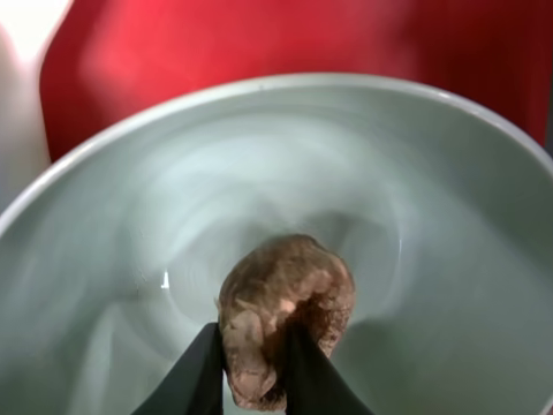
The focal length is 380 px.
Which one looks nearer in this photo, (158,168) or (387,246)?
(158,168)

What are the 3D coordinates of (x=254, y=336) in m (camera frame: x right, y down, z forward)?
(-0.005, 0.028, 0.081)

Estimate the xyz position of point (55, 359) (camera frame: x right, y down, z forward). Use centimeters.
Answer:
(-5.2, 3.6, 8.5)

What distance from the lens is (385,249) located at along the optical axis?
4.47 inches

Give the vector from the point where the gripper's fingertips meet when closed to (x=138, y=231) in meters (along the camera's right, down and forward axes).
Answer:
(-0.031, -0.028, 0.003)

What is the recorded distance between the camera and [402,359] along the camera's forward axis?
114mm

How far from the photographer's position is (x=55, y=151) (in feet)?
0.286

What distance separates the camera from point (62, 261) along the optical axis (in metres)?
0.082

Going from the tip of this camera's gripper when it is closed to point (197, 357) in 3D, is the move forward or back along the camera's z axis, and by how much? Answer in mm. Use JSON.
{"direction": "back", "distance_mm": 23}

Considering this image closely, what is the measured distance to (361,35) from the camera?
0.090 m

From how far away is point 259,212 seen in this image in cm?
10.4

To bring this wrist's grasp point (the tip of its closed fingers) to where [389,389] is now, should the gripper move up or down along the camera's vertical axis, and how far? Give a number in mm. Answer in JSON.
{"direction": "down", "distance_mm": 21}

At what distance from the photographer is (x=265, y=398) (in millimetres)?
83

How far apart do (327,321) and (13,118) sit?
0.086 meters

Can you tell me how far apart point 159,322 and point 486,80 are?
11.1 centimetres

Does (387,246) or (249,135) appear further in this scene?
(387,246)

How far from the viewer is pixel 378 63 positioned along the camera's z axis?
0.093 m

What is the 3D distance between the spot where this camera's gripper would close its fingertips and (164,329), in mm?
34

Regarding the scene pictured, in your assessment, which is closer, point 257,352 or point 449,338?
point 257,352

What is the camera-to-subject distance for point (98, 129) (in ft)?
0.287

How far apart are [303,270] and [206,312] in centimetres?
4.0

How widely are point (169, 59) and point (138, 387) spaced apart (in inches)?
3.61

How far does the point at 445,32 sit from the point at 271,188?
5.7 centimetres

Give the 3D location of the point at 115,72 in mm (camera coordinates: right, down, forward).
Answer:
(-37, -31, 83)

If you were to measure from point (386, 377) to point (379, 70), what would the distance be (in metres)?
0.089
